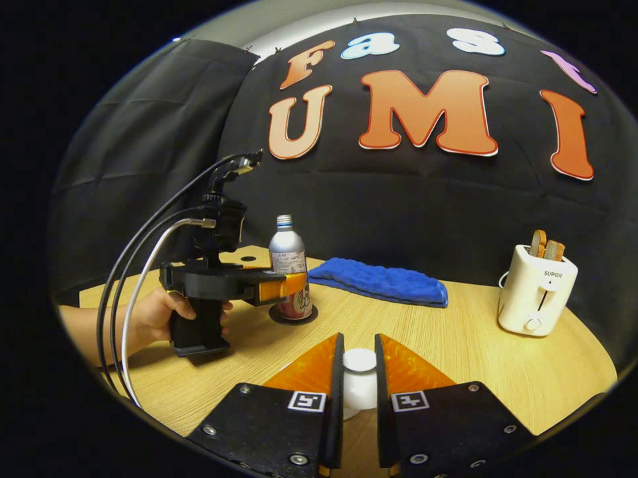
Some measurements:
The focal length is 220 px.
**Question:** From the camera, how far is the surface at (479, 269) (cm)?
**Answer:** The depth is 44.3cm.

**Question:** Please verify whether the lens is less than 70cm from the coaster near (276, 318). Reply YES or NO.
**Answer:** YES

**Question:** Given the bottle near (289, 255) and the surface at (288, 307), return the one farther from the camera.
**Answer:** The surface at (288, 307) is deeper.

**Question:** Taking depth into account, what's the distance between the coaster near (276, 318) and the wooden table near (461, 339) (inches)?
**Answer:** Around 13.3in, point to point.

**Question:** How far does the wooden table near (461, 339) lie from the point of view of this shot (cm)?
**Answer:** It's 26.4cm away.

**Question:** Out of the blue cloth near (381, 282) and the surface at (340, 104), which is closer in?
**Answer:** Going with the blue cloth near (381, 282).

